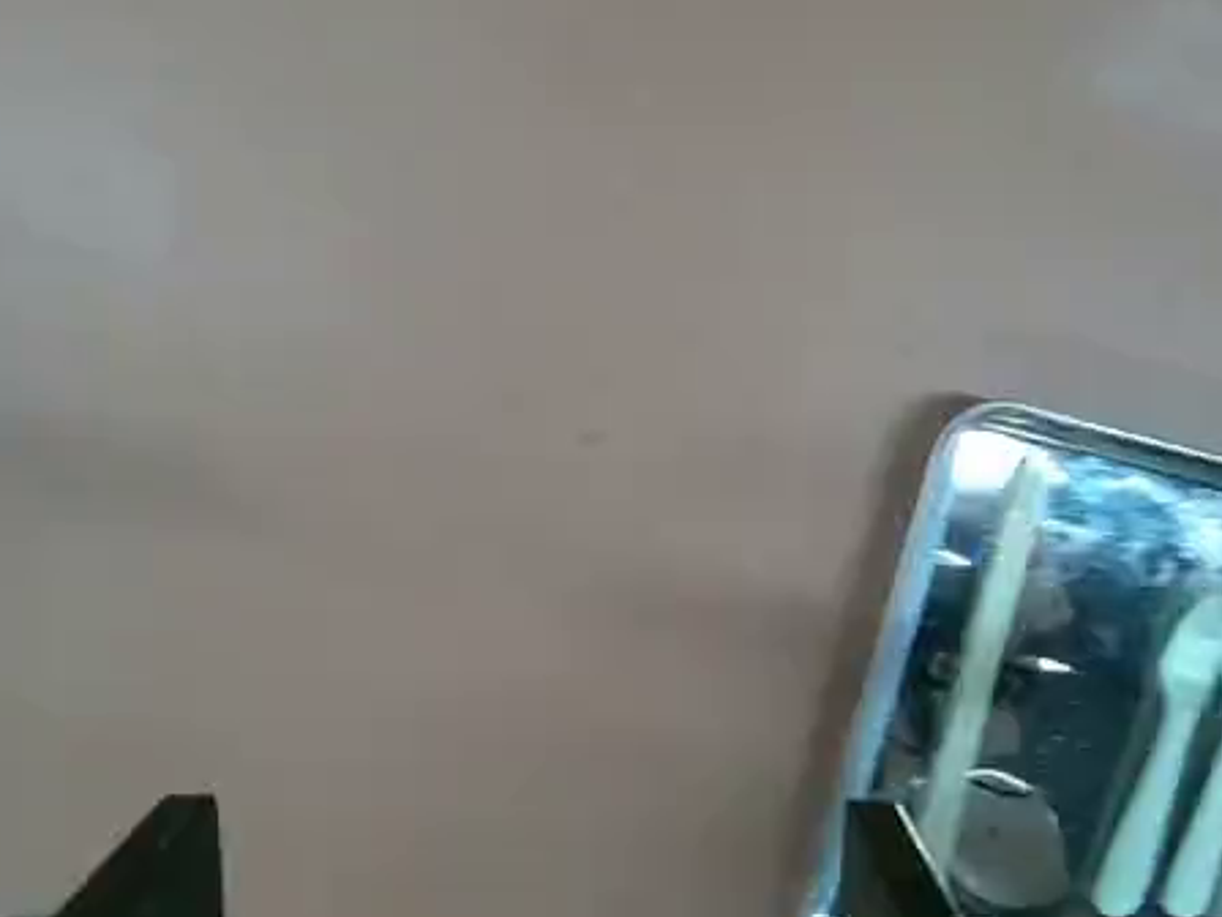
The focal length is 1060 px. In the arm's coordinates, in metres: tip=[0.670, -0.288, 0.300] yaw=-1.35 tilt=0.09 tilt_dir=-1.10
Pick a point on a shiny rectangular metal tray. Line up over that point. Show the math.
Shiny rectangular metal tray: pixel (1155, 525)
Where the gripper would land: (526, 516)
Error right in the image ≈ 0.279 m
Error up in the image ≈ -0.007 m
Image right, in the arm's axes = (cos(yaw), sin(yaw)) = (cos(-1.35), sin(-1.35)) = (0.219, -0.976)
Image up, in the arm's axes = (-sin(yaw), cos(yaw)) = (0.976, 0.219)
Move = error right × image right + error up × image up = 0.279 × (0.219, -0.976) + (-0.007) × (0.976, 0.219) = (0.054, -0.274) m
Target = tip + move = (0.670, -0.288) + (0.054, -0.274) = (0.724, -0.562) m
Distance to move = √(0.054² + (-0.274)²) = 0.279 m
Already lined up (within 0.02 m)? 0.279 ≥ 0.02, so no
